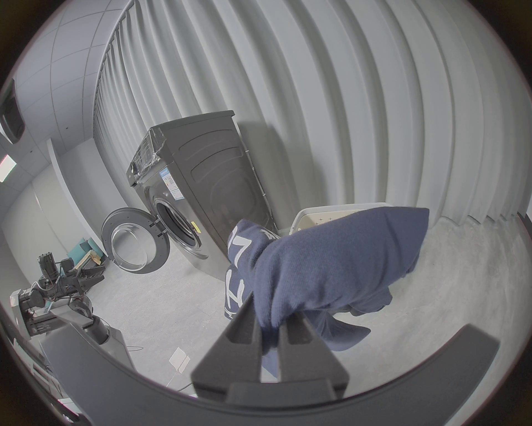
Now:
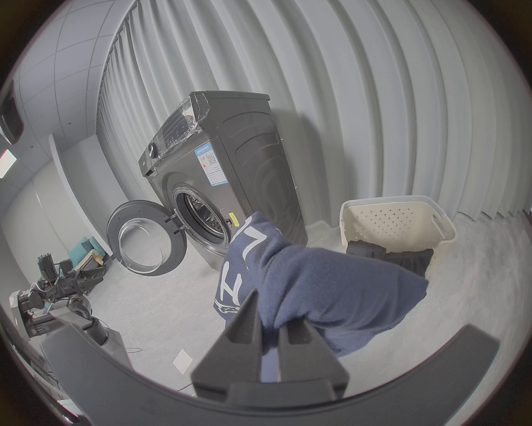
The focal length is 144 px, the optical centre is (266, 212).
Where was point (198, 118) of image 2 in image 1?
[156, 149]
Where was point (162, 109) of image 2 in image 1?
[150, 120]
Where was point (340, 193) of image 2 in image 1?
[308, 198]
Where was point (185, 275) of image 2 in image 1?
[172, 274]
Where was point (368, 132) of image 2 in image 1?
[331, 139]
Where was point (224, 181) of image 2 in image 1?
[182, 197]
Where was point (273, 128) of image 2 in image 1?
[237, 142]
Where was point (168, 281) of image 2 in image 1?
[157, 280]
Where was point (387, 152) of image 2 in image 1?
[355, 157]
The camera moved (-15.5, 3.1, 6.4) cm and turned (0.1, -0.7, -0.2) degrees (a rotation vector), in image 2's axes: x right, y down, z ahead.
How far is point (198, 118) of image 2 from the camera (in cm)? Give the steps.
In image 1: (156, 149)
Lens distortion: too large to triangulate
Depth by eye ~ 27.0 cm
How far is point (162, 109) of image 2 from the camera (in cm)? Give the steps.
In image 1: (150, 120)
Lens distortion: too large to triangulate
Depth by eye ~ 86.9 cm
